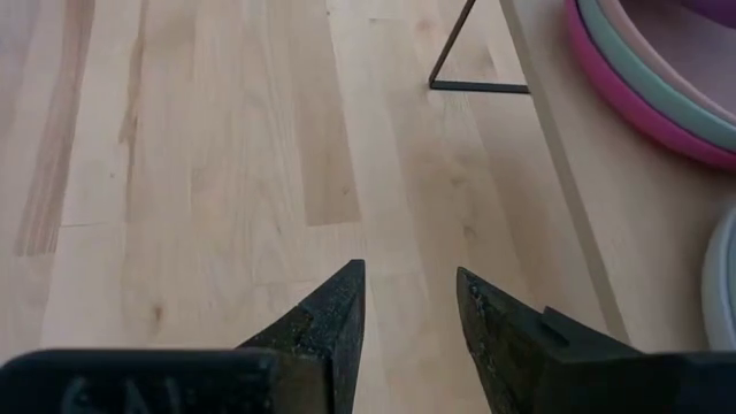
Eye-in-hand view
Please tell me how far I should go up or down in the gripper's frame to center on the mint green plate at (668,101). Give it in metres. Answer in a sentence.
Answer:
It's 0.041 meters up.
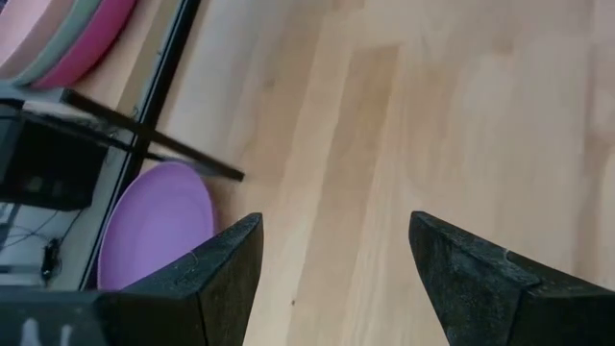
Please tell me how far I should go up or down in the gripper's frame to center on the mint green plate at (73,25). Give it in metres. Answer in a sentence.
Answer:
It's 0.081 meters up.
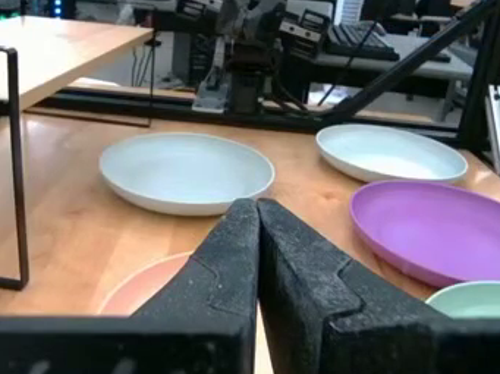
Please tell me how far I should go up or down in the gripper's frame to center on the mint green plate at (487,298). Give it in metres. Answer in a sentence.
Answer:
It's 0.174 meters down.
